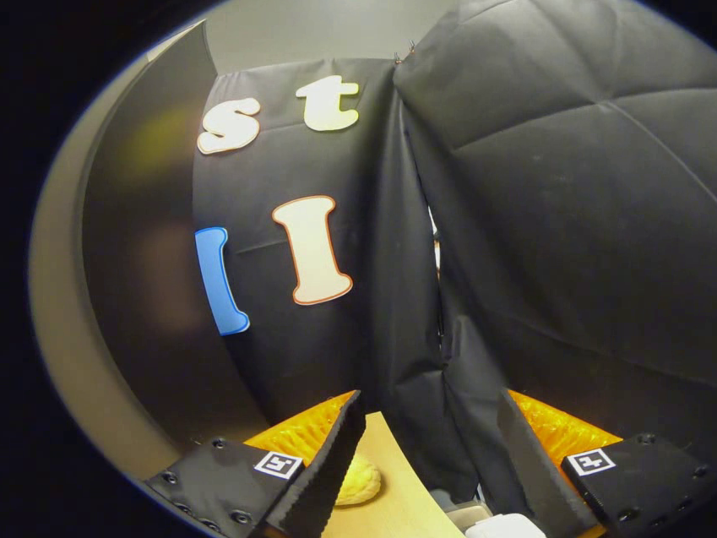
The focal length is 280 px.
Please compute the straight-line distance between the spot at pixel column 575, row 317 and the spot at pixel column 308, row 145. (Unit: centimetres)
73.5 centimetres
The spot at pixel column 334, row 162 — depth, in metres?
0.669 metres
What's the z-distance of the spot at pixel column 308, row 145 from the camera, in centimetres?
65.6 centimetres
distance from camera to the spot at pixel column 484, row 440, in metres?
0.564 metres
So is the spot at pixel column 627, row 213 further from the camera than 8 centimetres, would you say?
yes
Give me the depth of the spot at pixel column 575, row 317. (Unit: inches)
10.9 inches
